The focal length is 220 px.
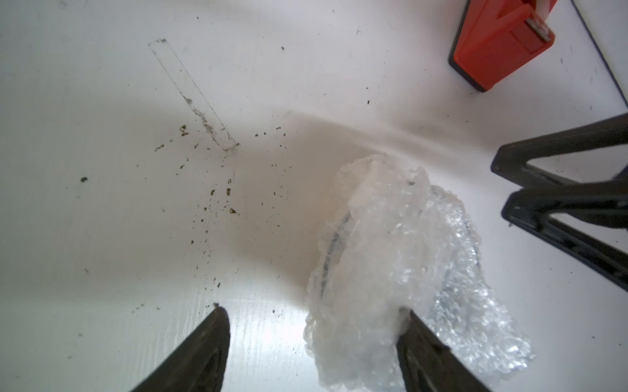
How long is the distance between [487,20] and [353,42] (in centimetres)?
14.0

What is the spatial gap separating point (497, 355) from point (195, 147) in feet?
0.721

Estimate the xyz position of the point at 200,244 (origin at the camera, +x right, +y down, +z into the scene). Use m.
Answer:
(-0.077, 0.032, 0.150)

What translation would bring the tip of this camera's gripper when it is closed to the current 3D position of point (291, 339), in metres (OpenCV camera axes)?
(-0.016, 0.052, 0.070)

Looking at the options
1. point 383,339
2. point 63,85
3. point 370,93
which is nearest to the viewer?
point 383,339

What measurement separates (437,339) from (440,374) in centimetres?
1.2

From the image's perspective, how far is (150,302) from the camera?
13.9 cm

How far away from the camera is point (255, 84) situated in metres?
0.170

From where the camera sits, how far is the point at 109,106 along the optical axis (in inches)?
5.49

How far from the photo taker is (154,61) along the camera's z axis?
149mm

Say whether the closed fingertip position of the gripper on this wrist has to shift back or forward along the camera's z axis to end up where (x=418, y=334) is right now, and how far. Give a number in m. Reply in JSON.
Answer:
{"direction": "back", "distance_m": 0.018}

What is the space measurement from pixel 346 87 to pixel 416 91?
3.16 inches

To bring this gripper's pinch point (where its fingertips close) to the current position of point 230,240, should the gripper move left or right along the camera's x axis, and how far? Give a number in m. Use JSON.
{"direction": "left", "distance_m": 0.059}

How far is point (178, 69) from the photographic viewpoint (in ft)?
0.503

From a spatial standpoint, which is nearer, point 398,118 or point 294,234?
point 294,234

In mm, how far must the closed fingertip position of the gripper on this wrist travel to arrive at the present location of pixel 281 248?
77

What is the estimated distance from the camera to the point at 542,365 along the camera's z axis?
257 mm

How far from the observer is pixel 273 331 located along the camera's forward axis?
0.162 metres

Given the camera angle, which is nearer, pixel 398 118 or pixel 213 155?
pixel 213 155

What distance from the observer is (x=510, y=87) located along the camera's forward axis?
274 mm

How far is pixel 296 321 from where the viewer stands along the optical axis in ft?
0.551

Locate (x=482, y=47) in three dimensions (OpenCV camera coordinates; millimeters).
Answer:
(166, -135, 213)

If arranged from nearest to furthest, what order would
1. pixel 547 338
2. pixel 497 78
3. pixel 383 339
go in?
1. pixel 383 339
2. pixel 497 78
3. pixel 547 338

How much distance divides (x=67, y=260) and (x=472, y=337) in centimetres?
23.5

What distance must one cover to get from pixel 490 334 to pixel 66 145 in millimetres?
267

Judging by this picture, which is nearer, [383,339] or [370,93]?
[383,339]

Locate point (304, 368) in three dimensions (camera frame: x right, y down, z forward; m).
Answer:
(-0.006, 0.124, 0.167)
